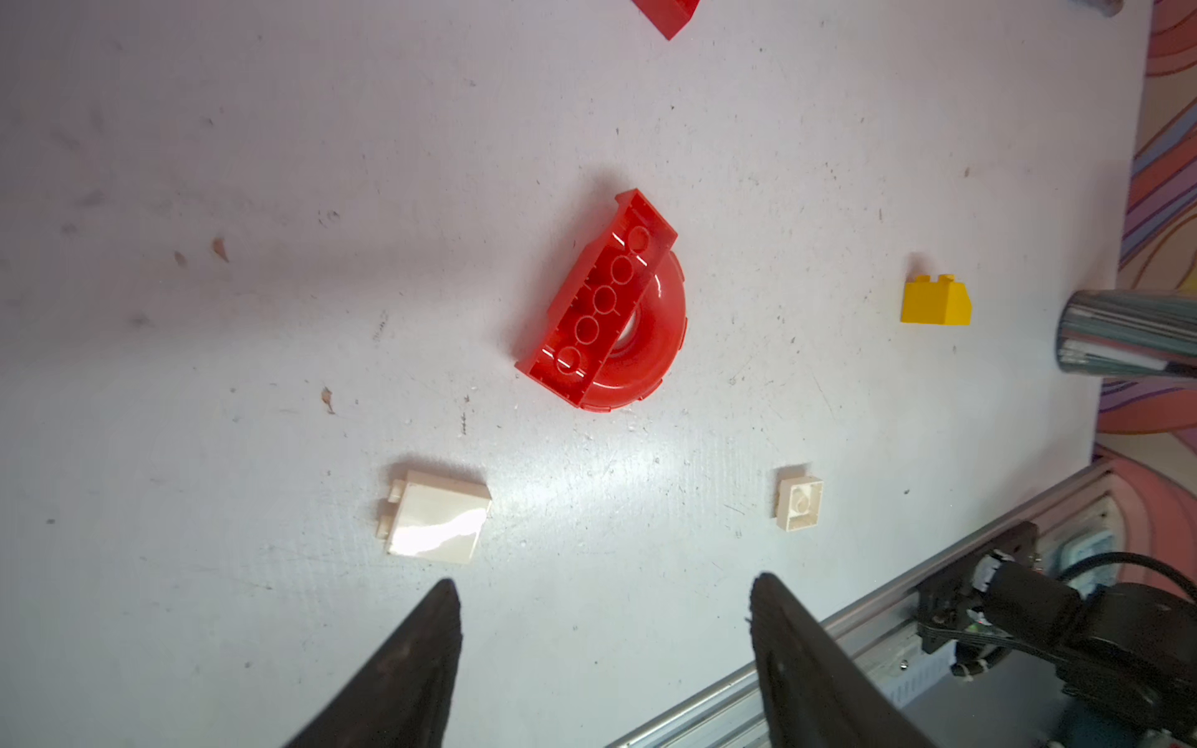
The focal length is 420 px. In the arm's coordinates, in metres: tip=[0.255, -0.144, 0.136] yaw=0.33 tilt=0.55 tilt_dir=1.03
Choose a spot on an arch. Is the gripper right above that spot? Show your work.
Arch: at (606, 303)
Spot straight below the gripper: (493, 447)
Gap right in the picture ≈ 0.051 m
Gap up in the picture ≈ 0.066 m
Picture right, in the arm's axes = (cos(yaw), sin(yaw)) = (cos(0.33), sin(0.33)) = (0.946, 0.324)
Picture up, in the arm's axes = (-sin(yaw), cos(yaw)) = (-0.324, 0.946)
Move = gap right * picture right + gap up * picture up = 0.051 * (0.946, 0.324) + 0.066 * (-0.324, 0.946) = (0.027, 0.079) m
Target = tip + move = (0.255, -0.144) + (0.027, 0.079) = (0.282, -0.065) m
Distance to move = sqrt(0.027^2 + 0.079^2) = 0.083 m
Lined up (within 0.02 m)? 0.083 >= 0.02, so no
